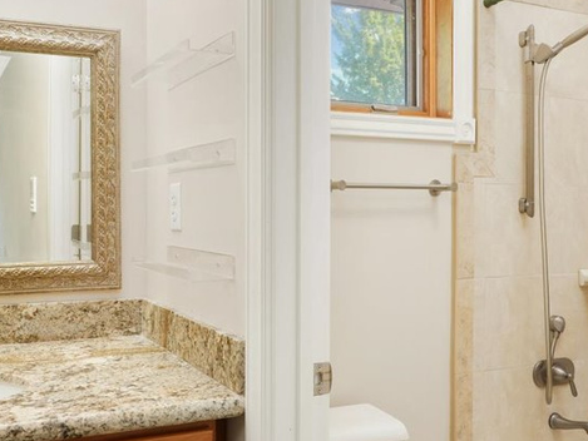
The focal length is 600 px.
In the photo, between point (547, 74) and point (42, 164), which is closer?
point (42, 164)

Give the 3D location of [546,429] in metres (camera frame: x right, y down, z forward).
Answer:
(0.88, 0.76, 2.45)

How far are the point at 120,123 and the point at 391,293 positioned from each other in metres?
1.05

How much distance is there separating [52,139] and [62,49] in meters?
0.25

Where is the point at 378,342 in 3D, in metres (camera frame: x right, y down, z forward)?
(0.26, 0.40, 2.07)

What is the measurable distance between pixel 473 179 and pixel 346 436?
999 mm

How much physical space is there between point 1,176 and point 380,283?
1239 millimetres

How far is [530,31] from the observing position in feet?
7.64

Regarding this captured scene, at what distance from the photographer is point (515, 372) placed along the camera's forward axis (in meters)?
2.37

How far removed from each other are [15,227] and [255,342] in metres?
0.77

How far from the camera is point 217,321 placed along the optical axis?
126 cm

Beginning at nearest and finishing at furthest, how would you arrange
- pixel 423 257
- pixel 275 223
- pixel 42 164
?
pixel 275 223 → pixel 42 164 → pixel 423 257

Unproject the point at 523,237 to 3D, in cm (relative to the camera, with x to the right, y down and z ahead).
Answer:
(79, 6, 238)

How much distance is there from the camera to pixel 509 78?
233 centimetres

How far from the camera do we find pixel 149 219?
5.33 feet

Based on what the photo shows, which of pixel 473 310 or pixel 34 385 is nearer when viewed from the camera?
pixel 34 385

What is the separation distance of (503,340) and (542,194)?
53 centimetres

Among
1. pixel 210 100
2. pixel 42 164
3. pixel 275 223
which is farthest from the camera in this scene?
pixel 42 164

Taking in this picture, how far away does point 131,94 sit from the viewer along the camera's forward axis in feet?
5.35

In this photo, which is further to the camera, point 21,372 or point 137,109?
point 137,109

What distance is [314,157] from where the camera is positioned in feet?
3.69

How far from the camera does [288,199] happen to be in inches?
43.3

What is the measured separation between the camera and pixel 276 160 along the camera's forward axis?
1091mm
